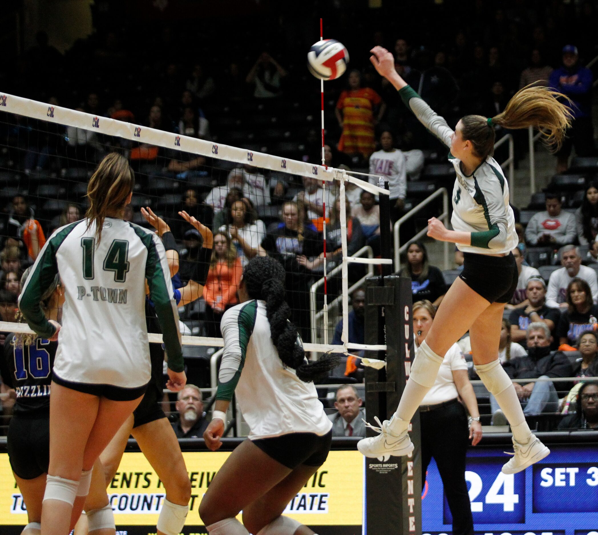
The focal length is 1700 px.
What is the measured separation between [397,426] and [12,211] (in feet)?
41.9

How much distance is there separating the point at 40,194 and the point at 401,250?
16.4 feet

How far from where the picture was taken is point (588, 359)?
14375 millimetres

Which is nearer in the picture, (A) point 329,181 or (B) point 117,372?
(B) point 117,372

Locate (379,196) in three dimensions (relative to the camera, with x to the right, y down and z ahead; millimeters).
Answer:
(527, -467, 11180)

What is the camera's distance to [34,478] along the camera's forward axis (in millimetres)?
8836

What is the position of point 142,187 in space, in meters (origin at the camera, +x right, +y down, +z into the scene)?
(-1.59, -0.81, 17.28)

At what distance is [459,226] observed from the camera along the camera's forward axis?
9.07 m

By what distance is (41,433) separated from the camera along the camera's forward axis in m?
8.66

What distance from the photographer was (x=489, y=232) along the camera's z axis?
8.50m

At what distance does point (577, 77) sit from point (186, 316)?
7.50 metres

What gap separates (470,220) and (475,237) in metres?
0.42

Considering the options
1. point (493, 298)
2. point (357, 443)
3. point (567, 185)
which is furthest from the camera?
point (567, 185)

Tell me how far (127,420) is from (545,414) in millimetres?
4984

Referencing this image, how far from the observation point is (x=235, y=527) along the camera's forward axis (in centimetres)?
821

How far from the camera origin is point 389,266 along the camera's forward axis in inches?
430

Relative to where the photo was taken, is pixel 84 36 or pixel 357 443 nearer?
pixel 357 443

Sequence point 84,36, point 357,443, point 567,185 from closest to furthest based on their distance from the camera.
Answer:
point 357,443
point 567,185
point 84,36

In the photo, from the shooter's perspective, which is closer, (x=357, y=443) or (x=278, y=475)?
(x=278, y=475)

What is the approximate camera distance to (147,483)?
13117 mm

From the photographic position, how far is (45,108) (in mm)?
9273

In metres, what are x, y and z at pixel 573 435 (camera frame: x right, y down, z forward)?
(1.95, 1.19, 12.09)

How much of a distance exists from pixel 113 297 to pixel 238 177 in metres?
11.9
